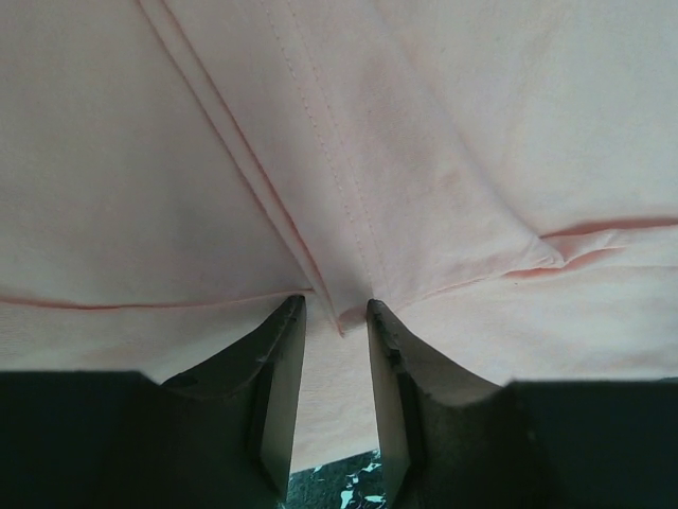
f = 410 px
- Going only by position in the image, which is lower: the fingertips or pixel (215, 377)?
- pixel (215, 377)
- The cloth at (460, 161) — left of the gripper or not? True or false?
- false
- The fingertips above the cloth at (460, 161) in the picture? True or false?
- false
